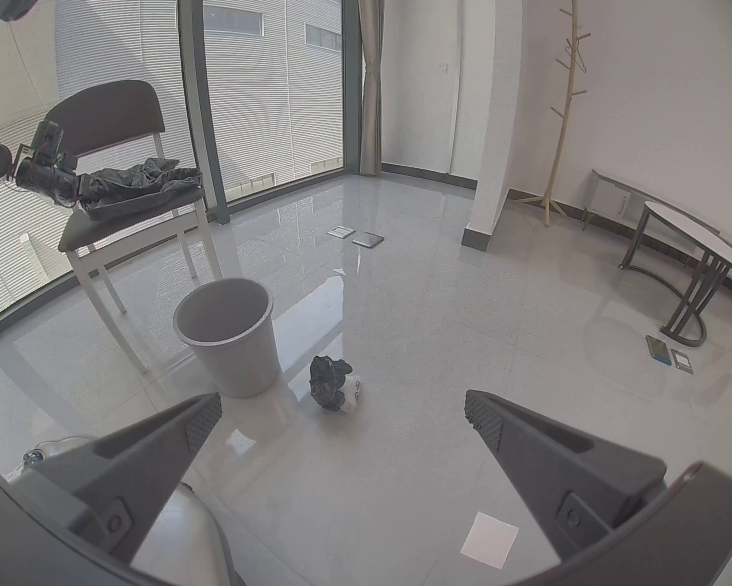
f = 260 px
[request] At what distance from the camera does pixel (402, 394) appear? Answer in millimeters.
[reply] Maybe 644 millimeters.
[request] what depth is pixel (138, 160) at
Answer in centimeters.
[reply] It's 91.8 centimeters away.
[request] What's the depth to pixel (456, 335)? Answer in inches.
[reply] About 32.1 inches from the camera.
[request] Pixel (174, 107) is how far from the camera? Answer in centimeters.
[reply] Looks like 95.1 centimeters.
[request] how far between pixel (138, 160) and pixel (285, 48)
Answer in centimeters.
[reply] I get 132.9 centimeters.
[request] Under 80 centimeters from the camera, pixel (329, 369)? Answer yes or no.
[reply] yes
